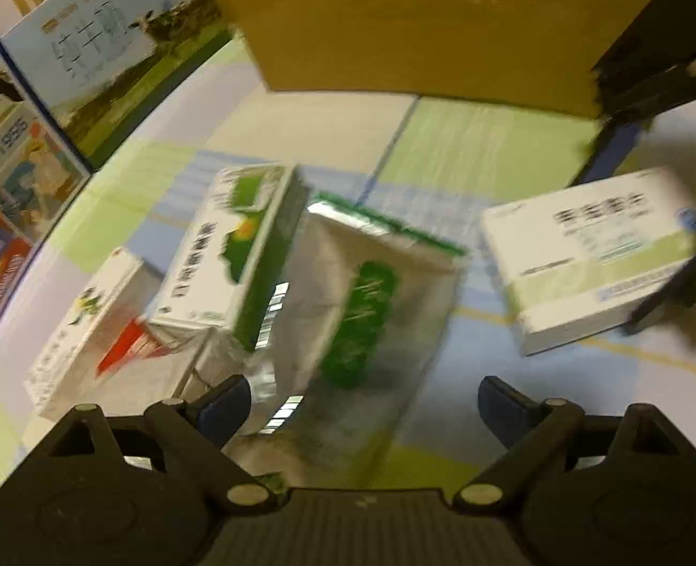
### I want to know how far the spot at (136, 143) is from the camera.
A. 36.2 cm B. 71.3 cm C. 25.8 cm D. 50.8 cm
A.

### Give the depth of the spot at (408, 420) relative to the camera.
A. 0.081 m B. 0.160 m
B.

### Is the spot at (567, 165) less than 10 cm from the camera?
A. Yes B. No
B.

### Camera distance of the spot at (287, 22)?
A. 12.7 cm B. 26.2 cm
B.

